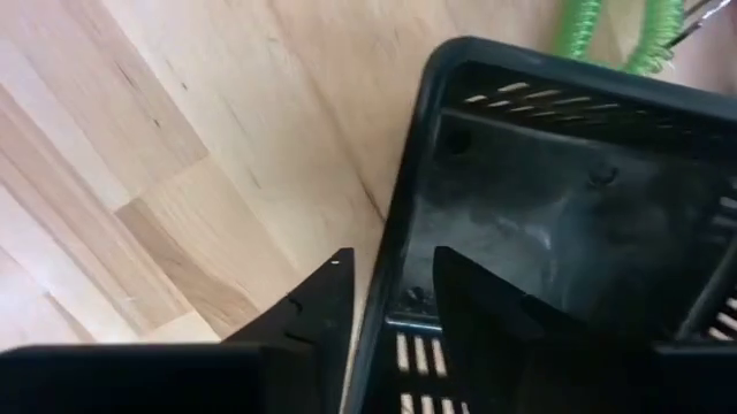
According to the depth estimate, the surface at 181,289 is 0.148 meters from the camera.
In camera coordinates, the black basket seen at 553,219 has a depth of 0.136 meters.
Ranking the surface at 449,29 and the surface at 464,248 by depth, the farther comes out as the surface at 464,248.
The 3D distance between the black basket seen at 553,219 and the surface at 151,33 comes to 0.148 meters.
